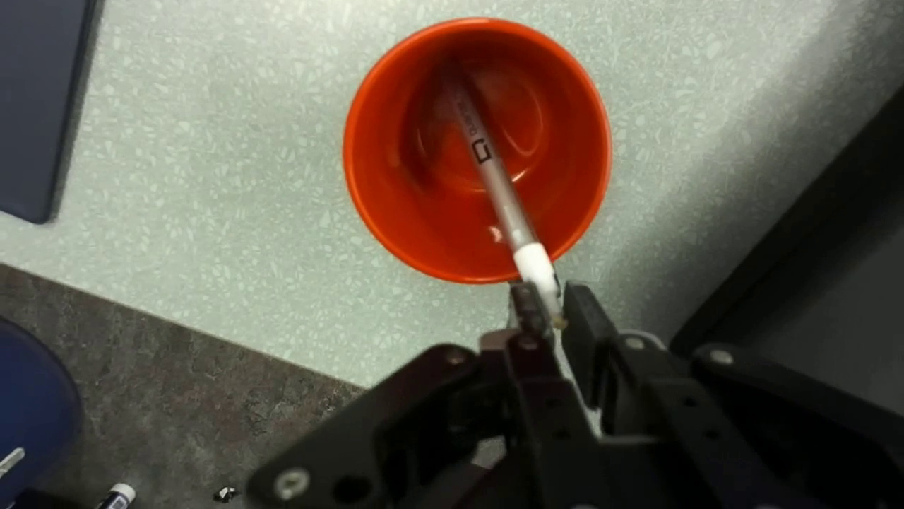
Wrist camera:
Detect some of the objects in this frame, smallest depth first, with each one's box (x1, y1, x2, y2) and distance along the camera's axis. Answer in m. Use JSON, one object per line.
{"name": "orange bowl", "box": [343, 18, 612, 283], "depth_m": 0.228}
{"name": "small black object", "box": [0, 0, 95, 223], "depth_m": 0.245}
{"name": "blue round chair", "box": [0, 318, 82, 508], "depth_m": 1.213}

